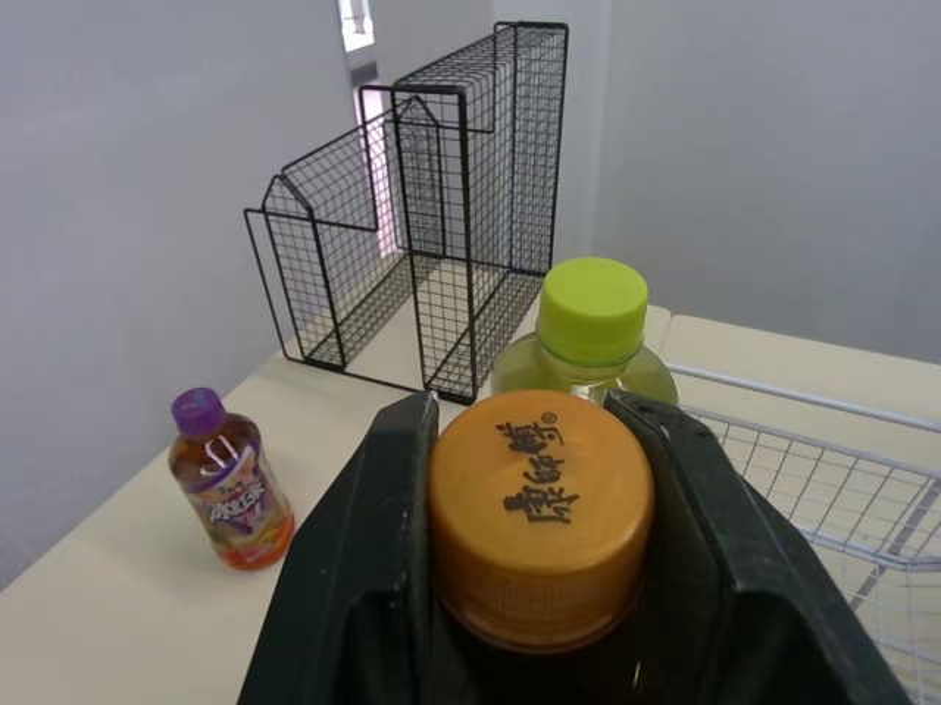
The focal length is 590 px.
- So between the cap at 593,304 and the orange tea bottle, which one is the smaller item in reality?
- the cap
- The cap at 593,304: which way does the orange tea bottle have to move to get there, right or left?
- right
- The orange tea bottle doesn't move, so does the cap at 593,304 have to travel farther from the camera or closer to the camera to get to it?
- farther
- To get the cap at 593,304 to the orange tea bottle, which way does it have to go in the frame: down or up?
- down
